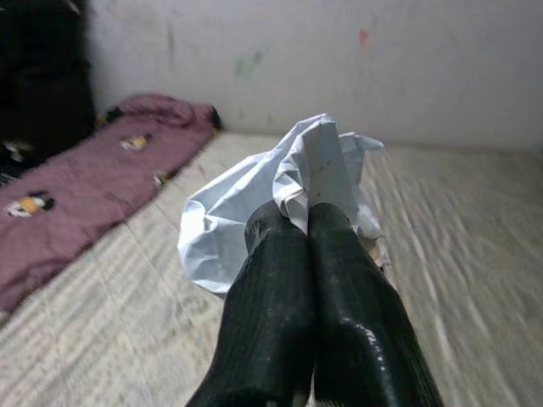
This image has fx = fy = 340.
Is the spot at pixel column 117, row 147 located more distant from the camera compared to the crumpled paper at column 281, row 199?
yes

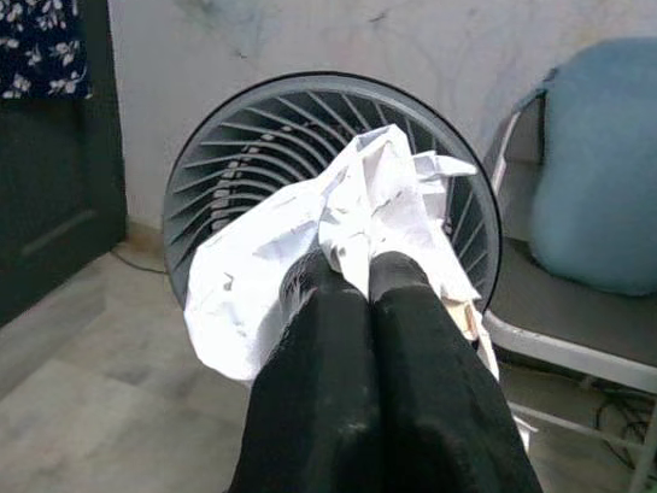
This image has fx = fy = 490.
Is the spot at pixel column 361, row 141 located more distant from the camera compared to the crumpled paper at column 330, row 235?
yes

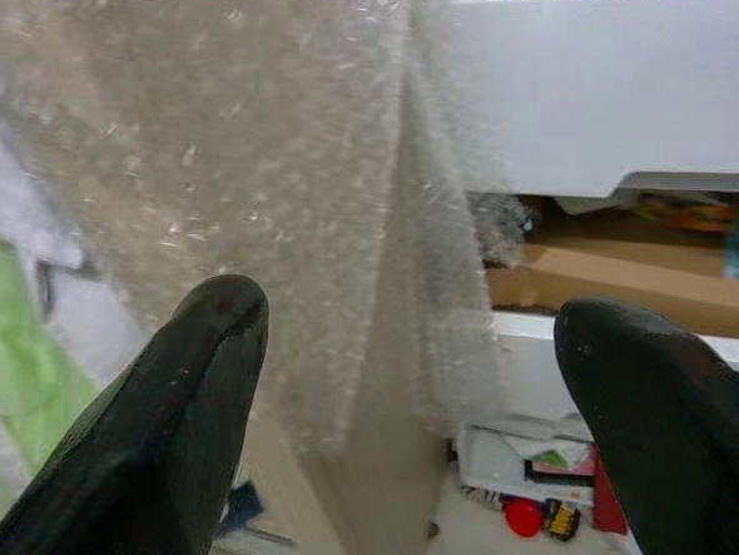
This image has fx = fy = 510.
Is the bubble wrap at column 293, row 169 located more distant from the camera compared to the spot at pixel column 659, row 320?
yes

